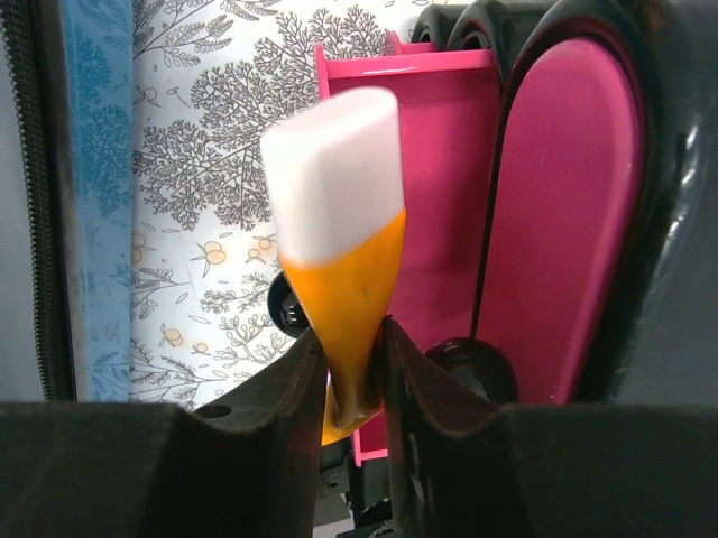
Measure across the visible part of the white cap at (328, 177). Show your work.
Physical size ≈ 3.1 cm
Edges: (268, 188), (401, 164)
Size in pixels = √((401 - 268)² + (188 - 164)²) = 135 px
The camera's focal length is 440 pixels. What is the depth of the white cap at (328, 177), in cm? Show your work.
Depth = focal length × physical size / size in pixels = 440 × 3.1 / 135 = 10.1 cm
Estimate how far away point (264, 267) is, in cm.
26.9
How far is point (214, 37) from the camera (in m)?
0.207
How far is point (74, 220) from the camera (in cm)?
12.9
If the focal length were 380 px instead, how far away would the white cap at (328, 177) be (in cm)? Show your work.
Depth = focal length × physical size / size in pixels = 380 × 3.1 / 135 = 8.7 cm
